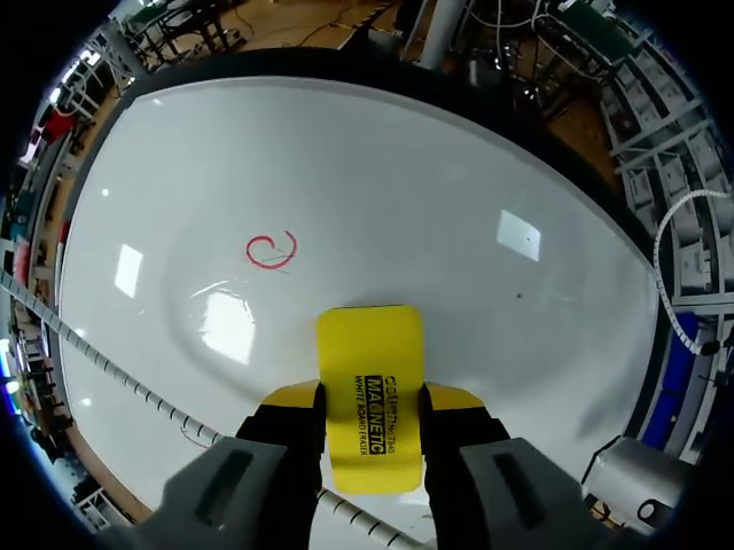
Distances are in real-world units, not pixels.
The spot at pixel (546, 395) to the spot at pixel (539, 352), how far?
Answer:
0.044 m
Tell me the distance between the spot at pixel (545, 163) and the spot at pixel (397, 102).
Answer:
0.142 m
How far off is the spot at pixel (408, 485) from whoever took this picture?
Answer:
0.096 m
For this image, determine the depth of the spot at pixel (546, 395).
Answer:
0.144 m
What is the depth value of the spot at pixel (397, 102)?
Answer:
0.154 m
